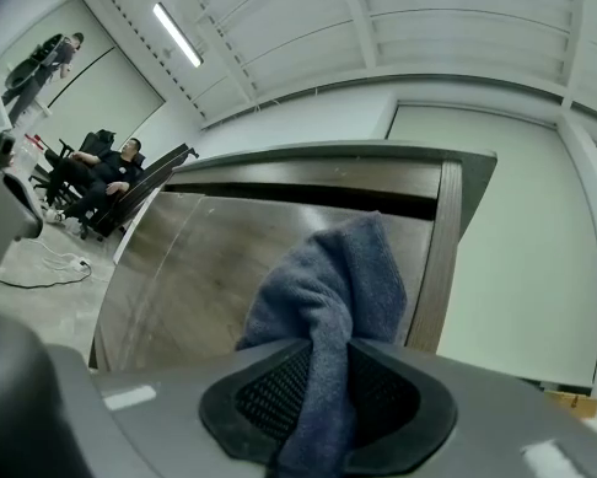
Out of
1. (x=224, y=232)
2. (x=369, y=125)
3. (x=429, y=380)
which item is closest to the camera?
(x=429, y=380)

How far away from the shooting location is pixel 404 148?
15.3cm

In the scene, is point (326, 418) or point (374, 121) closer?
point (326, 418)

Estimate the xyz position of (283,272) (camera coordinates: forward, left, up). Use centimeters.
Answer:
(11.7, 1.0, -2.1)

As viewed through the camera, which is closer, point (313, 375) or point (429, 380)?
point (429, 380)

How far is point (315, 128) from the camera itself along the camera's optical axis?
140.6 cm

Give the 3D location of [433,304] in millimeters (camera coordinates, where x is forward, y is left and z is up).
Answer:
(84, -76, -38)

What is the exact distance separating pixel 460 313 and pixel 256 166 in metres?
0.886

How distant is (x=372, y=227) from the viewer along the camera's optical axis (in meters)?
0.102

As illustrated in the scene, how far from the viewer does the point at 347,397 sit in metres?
0.085

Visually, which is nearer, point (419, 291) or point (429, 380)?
point (429, 380)

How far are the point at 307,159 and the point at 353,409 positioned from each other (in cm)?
24.9

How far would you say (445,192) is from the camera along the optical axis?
0.113m

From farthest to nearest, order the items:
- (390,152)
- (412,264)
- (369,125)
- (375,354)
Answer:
(369,125), (390,152), (412,264), (375,354)

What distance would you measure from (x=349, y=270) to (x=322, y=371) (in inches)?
2.38

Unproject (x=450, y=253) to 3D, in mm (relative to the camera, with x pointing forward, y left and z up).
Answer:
(92, -95, -8)

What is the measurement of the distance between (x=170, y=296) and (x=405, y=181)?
12.22 inches

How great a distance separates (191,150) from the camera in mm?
2474

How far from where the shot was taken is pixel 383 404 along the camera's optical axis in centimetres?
6.1

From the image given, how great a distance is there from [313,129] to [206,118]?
10.526 ft

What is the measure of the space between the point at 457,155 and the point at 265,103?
296.4cm

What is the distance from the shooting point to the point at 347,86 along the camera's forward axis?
1689 millimetres

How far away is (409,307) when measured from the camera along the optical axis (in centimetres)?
9.1
